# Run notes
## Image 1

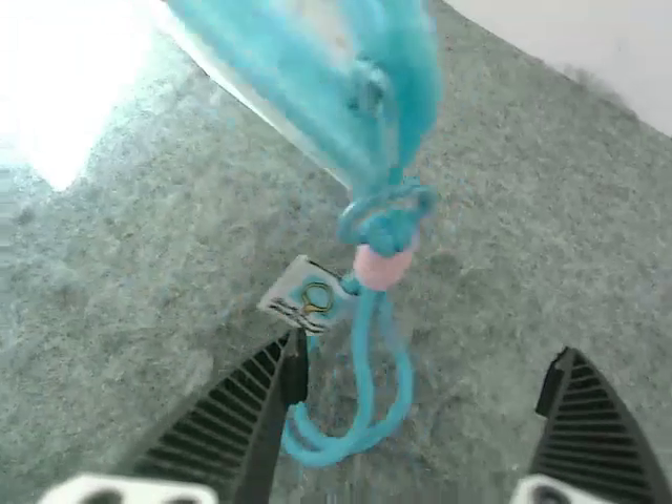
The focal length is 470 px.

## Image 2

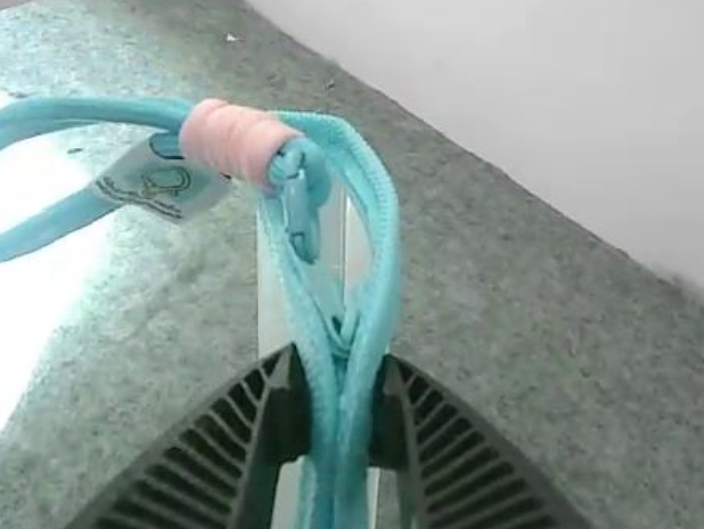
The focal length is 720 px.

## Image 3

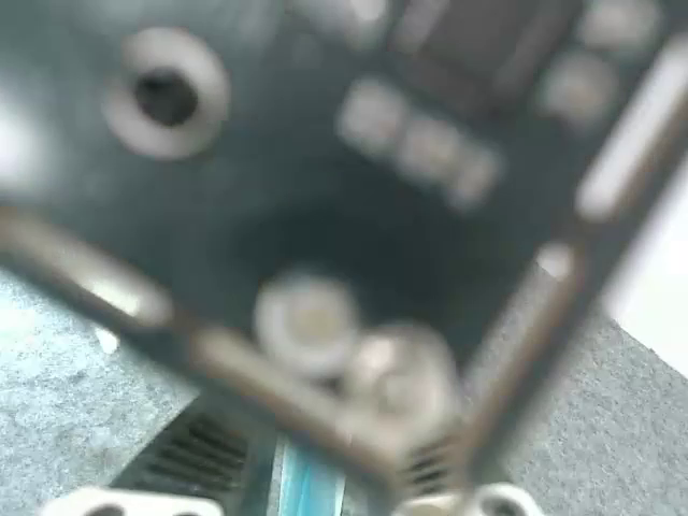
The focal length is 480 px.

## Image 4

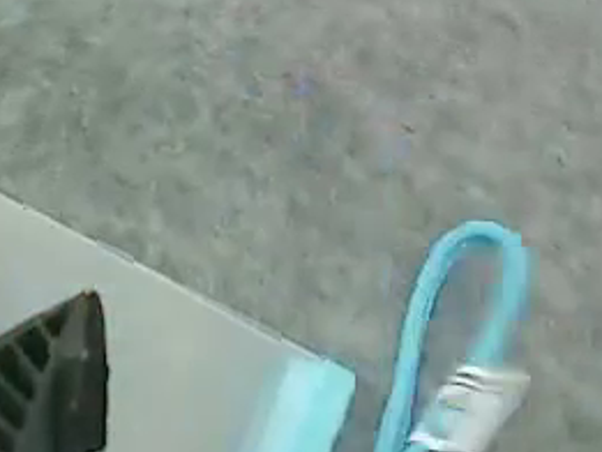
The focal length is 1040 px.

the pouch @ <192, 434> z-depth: 285 mm.
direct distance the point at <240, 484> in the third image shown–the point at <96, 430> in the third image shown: 244 mm.
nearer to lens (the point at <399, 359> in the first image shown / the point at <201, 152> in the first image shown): The point at <399, 359> in the first image shown.
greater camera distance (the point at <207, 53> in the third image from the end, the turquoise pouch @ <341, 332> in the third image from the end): The point at <207, 53> in the third image from the end.
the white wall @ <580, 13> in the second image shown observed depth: 409 mm.
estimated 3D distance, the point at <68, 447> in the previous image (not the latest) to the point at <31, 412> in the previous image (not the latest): 31 mm.
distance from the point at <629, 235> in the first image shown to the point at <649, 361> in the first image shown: 85 mm.
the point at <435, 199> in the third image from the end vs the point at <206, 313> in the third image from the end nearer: The point at <206, 313> in the third image from the end.
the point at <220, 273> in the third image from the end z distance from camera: 375 mm.
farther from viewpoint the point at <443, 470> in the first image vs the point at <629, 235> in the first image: The point at <629, 235> in the first image.
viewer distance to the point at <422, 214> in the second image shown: 424 mm.
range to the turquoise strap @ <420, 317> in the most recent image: 323 mm.
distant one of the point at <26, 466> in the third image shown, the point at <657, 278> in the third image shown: The point at <657, 278> in the third image shown.
